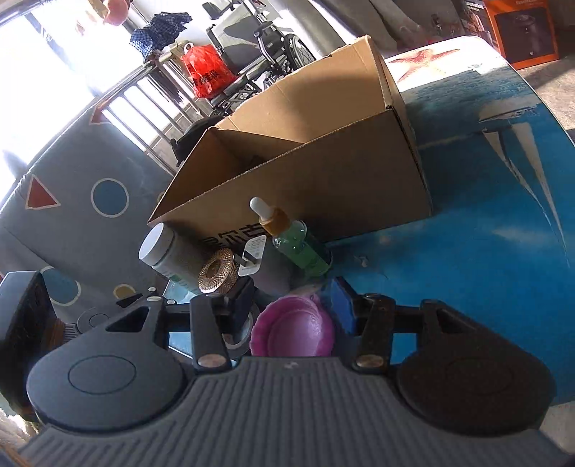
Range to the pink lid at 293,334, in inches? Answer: I'd say 8.6 inches.
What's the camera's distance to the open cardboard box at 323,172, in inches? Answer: Roughly 8.1 inches from the viewpoint.
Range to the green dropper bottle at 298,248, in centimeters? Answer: I'd estimate 23.6 centimeters.
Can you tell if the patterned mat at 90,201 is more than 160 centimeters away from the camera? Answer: No
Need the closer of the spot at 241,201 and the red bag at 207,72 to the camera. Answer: I'd say the spot at 241,201.
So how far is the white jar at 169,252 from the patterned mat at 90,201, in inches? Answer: Straight line: 50.3 inches.
